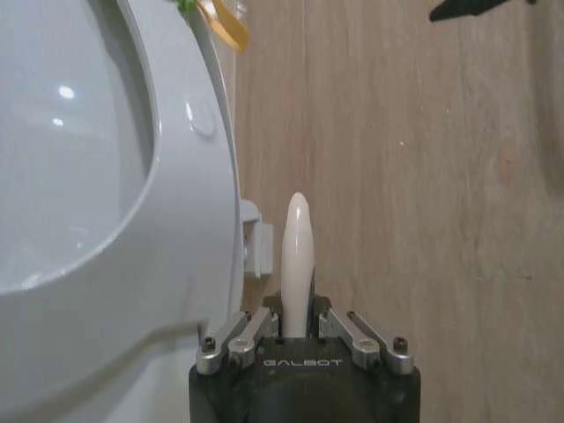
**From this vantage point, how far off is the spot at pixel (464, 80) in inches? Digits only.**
16.6

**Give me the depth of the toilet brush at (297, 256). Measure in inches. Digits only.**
7.4

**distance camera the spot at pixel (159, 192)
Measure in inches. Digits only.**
9.8

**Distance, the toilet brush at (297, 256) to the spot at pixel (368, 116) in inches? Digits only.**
15.5

